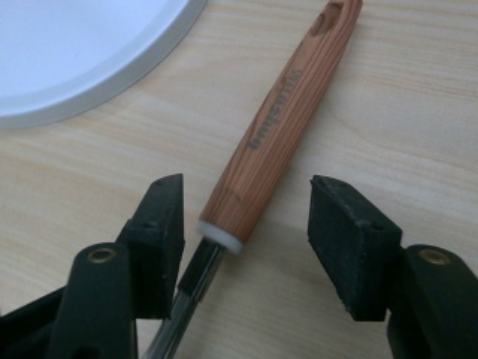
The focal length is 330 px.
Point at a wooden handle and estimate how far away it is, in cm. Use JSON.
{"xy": [244, 187], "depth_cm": 11.7}
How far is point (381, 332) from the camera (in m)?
0.112
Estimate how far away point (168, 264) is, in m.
0.073
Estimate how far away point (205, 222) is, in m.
0.118
